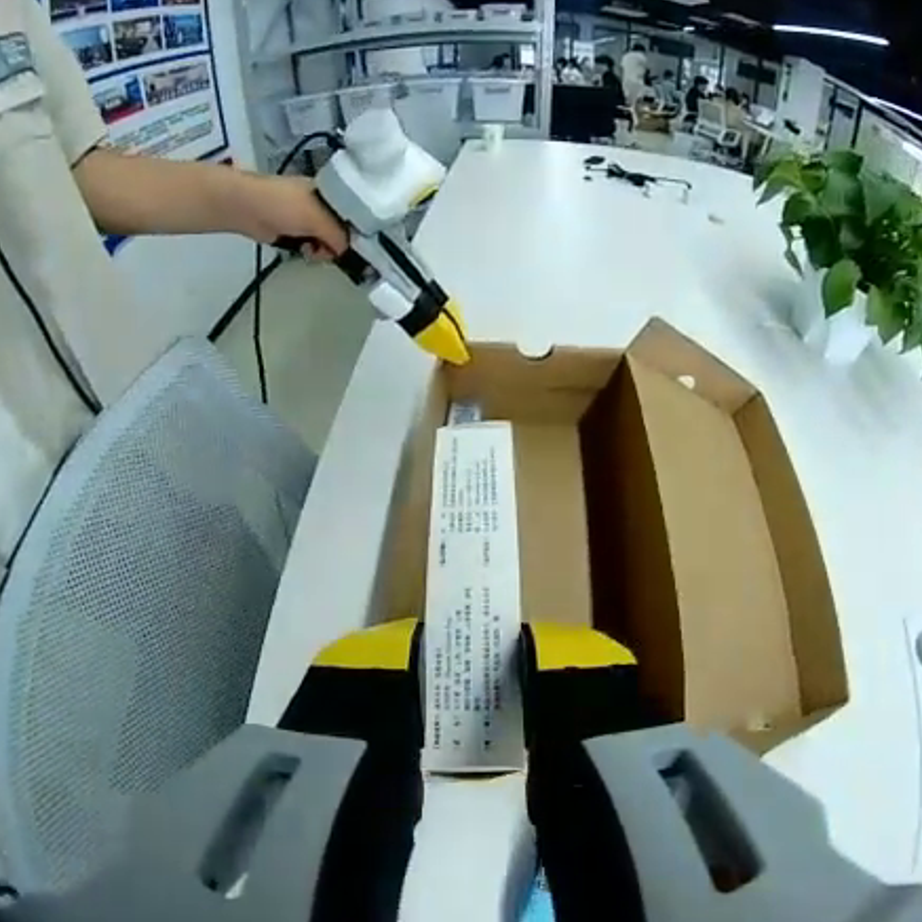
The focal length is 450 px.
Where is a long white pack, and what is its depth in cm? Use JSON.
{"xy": [473, 543], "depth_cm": 13.2}
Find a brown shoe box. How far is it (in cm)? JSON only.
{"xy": [705, 501], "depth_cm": 27.9}
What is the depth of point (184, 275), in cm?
154.0
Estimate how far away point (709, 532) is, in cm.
26.0
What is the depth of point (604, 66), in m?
4.083
